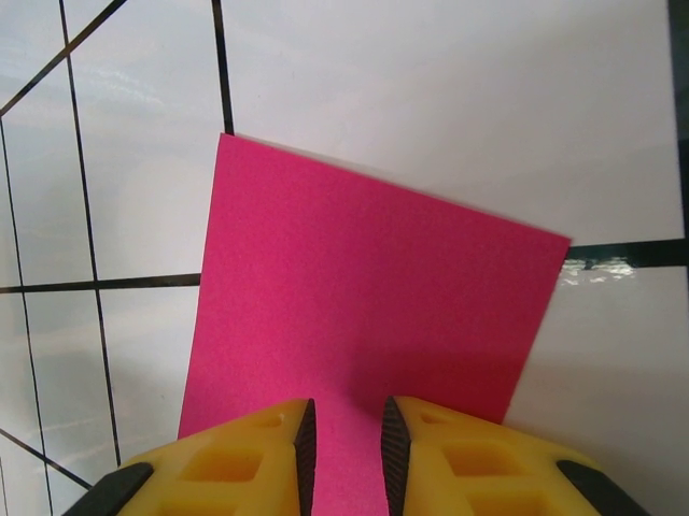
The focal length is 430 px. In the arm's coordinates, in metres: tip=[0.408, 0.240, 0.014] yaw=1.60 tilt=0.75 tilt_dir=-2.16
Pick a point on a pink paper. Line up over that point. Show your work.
Pink paper: pixel (355, 289)
Where the gripper would land: (369, 410)
Offset right in the image ~ -0.002 m
Offset up in the image ~ 0.028 m
Image right, in the arm's axes = (cos(yaw), sin(yaw)) = (cos(1.60), sin(1.60)) = (-0.029, 1.000)
Image up, in the arm's axes = (-sin(yaw), cos(yaw)) = (-1.000, -0.029)
Move = offset right * image right + offset up * image up = -0.002 * (-0.029, 1.000) + 0.028 * (-1.000, -0.029) = (-0.028, -0.003) m
New position = tip + move = (0.408, 0.240) + (-0.028, -0.003) = (0.380, 0.237) m
Distance to move = sqrt((-0.028)**2 + (-0.003)**2) = 0.028 m
Lined up to begin with (within 0.02 m)? 0.028 >= 0.02, so no
